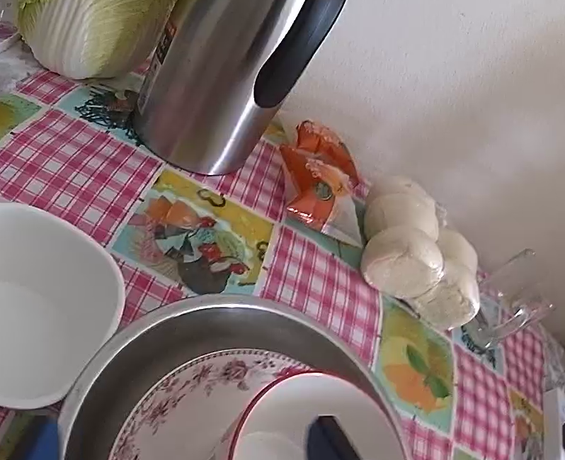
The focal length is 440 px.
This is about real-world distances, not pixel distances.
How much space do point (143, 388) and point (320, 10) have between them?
24.8 centimetres

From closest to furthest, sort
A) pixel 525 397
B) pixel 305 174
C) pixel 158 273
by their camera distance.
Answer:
pixel 158 273, pixel 305 174, pixel 525 397

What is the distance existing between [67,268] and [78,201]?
9.0 cm

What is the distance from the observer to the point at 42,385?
0.212 metres

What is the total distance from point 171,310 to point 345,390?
0.337 ft

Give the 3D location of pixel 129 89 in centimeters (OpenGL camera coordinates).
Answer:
(-15.7, 15.8, -43.6)

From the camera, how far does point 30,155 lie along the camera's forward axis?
30.8cm

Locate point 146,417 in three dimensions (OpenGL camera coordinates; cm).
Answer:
(-6.4, -9.1, -18.9)

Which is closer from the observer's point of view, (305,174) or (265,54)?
(265,54)

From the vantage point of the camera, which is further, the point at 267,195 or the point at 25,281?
the point at 267,195

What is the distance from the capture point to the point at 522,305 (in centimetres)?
43.3

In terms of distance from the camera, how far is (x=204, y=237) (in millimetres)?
353

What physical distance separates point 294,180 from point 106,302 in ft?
0.834

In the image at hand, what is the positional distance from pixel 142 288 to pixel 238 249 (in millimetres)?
99

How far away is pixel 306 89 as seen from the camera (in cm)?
54.5

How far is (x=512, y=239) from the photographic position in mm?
636

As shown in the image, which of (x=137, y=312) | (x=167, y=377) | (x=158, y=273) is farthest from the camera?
(x=158, y=273)

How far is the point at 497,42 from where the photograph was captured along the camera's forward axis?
0.455 meters

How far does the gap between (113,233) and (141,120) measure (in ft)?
0.441

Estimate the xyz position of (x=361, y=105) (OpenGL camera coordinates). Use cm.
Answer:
(10.8, 16.3, -55.0)

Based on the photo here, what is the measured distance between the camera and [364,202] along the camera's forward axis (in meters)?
0.520

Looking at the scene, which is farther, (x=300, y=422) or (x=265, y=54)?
(x=265, y=54)

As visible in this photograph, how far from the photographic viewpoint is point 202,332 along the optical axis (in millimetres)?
235
